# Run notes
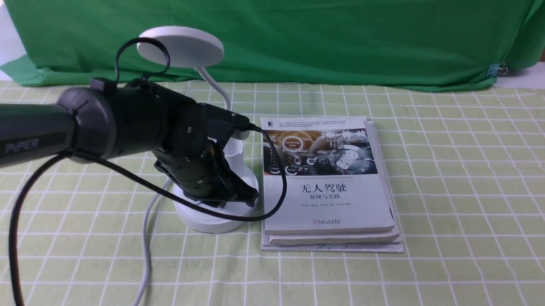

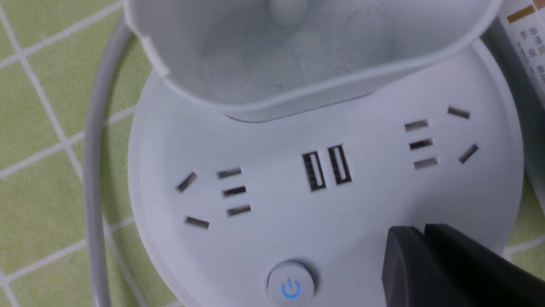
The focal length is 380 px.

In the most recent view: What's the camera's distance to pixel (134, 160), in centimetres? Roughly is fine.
Pixel (134, 160) appears at a camera distance of 13 centimeters.
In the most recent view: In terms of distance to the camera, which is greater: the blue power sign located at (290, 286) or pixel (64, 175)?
Of the two, the blue power sign located at (290, 286) and pixel (64, 175), the farther is pixel (64, 175).
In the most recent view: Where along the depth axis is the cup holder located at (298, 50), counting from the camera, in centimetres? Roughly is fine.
The distance from the camera to the cup holder located at (298, 50) comes out to 12 centimeters.
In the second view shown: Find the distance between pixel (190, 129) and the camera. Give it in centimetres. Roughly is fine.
Pixel (190, 129) has a depth from the camera of 12 centimeters.
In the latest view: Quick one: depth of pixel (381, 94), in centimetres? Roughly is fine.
Pixel (381, 94) is at a depth of 12 centimeters.
